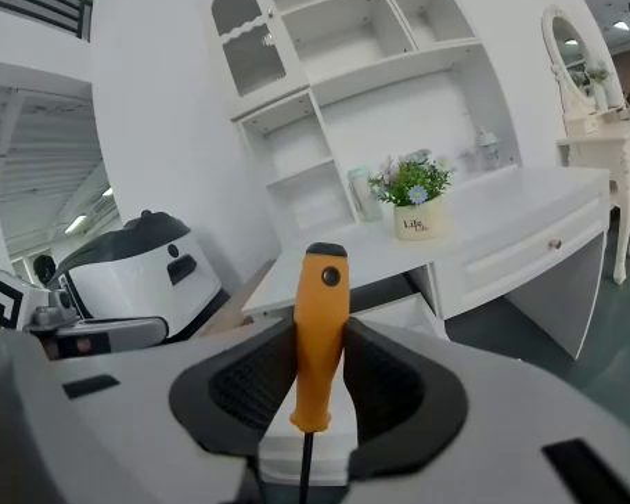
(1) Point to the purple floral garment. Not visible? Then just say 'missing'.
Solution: missing
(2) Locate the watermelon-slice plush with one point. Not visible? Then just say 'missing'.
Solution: missing
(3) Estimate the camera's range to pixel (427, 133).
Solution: Roughly 0.763 metres from the viewpoint.
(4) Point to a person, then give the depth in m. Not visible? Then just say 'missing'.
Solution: missing
